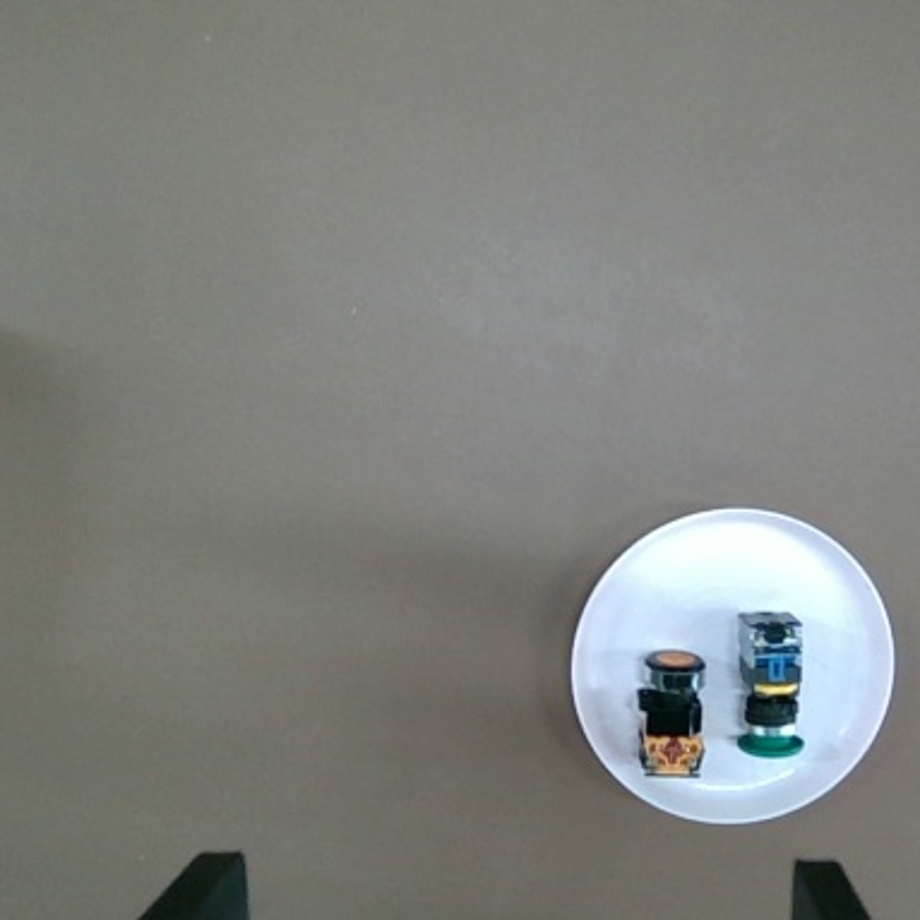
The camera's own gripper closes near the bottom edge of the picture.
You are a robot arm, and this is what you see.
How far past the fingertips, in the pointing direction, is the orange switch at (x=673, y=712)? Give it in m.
0.348 m
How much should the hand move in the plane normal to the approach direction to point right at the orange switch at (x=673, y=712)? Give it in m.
right: 0.061 m / down: 0.074 m
